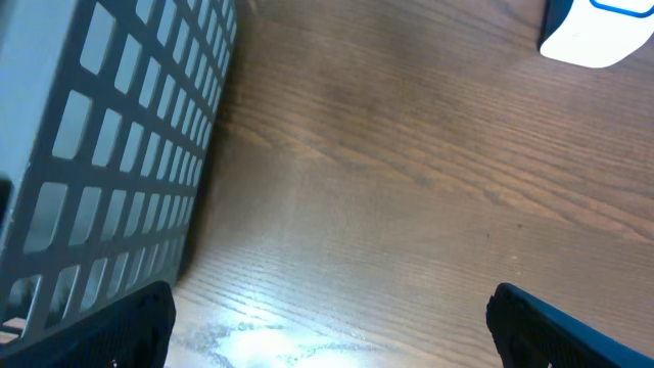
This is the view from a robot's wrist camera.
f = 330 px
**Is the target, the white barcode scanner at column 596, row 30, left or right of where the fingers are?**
Right.

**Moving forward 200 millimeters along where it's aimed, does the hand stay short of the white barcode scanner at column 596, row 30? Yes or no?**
Yes.

